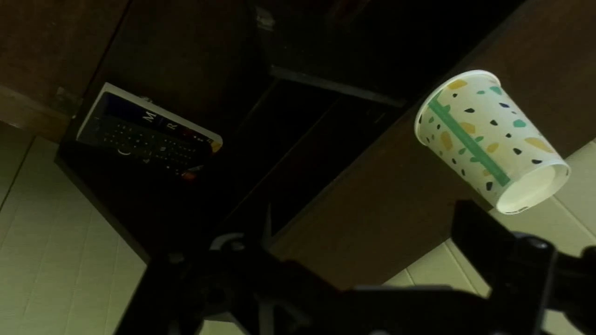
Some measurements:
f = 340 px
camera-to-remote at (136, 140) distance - 510 mm
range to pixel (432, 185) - 418 mm
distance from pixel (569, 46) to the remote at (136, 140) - 537 mm
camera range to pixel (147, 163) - 560 mm
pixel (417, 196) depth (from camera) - 426 mm
